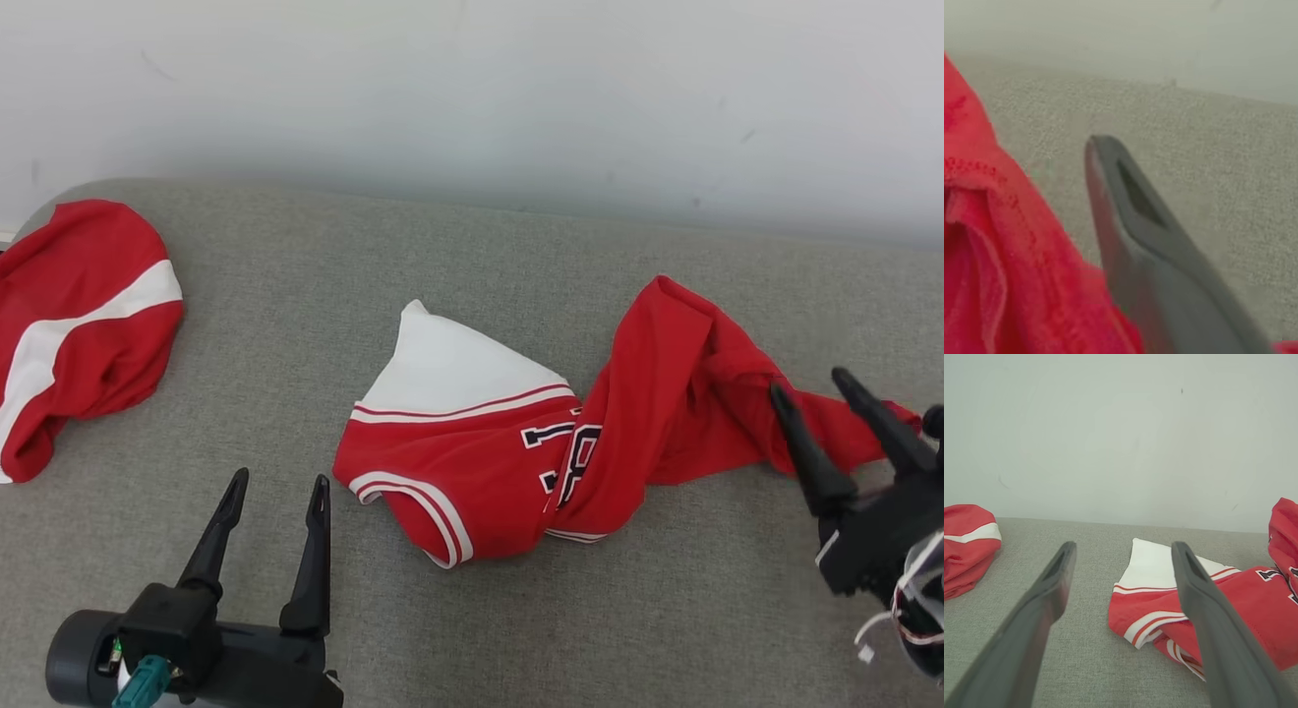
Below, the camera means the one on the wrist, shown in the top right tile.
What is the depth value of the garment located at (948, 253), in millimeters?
177 millimeters.
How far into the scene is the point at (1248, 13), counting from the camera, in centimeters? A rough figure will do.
42 centimeters.
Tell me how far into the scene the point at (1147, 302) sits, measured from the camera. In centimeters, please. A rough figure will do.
8 centimeters.
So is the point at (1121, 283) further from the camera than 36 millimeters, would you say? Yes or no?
Yes.
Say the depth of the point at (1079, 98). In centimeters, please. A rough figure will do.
32 centimeters.
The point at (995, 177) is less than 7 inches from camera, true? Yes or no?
Yes.
